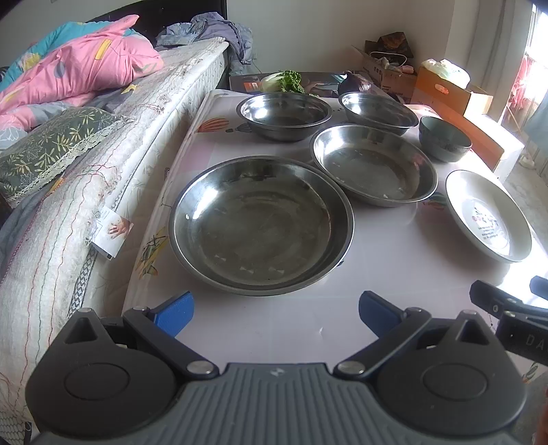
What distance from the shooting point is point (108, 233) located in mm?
283

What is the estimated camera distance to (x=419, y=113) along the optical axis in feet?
1.81

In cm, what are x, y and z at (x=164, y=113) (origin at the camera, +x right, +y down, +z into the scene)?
(-24.6, -26.6, 48.2)

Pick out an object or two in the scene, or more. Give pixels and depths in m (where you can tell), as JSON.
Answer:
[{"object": "grey-green ceramic bowl", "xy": [444, 139]}, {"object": "pink quilt", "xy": [86, 68], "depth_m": 0.462}, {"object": "large steel plate", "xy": [260, 226], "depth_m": 0.298}]

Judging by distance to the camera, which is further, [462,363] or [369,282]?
[369,282]

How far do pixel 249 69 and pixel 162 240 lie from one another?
1.65 meters

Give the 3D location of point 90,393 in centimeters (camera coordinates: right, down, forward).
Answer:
(-4.5, 3.9, 4.0)

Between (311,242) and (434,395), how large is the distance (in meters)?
0.24

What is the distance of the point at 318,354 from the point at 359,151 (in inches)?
12.61

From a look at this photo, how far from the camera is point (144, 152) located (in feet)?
1.38

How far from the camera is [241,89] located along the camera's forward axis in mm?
722

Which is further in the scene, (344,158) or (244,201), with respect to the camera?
(344,158)

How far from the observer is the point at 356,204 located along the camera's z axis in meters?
0.33

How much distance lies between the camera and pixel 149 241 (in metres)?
0.29

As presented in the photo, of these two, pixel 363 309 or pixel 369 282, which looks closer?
pixel 363 309

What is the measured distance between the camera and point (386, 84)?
1.40 meters

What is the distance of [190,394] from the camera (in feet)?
0.16

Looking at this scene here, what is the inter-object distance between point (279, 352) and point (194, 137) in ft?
1.32
